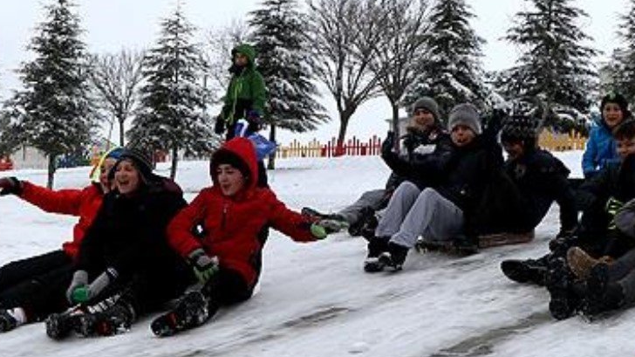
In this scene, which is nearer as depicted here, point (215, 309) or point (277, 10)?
point (215, 309)

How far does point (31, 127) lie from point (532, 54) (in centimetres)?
1697

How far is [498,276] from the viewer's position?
8929 millimetres

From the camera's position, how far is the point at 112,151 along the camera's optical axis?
8.43 m

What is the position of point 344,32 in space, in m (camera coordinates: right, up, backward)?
(1.23, 7.12, -54.32)

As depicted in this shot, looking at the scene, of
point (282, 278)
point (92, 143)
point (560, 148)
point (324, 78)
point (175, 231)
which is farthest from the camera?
point (324, 78)

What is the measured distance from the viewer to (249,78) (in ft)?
48.9

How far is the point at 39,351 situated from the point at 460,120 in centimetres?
417

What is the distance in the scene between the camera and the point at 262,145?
13.5m

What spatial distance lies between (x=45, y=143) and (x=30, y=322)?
25.1 metres

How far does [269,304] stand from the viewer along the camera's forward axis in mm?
8745

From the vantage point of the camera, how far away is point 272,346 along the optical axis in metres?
7.13

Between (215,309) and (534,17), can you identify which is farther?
(534,17)

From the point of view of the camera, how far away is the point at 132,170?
8.31 m

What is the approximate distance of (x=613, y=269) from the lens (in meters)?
7.44

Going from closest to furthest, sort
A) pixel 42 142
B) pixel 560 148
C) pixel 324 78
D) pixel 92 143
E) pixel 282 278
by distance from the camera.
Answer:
pixel 282 278 < pixel 42 142 < pixel 92 143 < pixel 560 148 < pixel 324 78

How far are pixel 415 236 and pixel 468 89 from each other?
25932 millimetres

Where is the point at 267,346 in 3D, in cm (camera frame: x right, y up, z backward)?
(-33, -110, -712)

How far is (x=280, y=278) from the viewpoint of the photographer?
33.0 ft

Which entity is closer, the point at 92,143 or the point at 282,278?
the point at 282,278

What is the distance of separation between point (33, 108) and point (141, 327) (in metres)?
26.2

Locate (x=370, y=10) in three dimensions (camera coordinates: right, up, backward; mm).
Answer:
(2473, 8137, -53943)

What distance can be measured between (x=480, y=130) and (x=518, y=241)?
3.95 feet
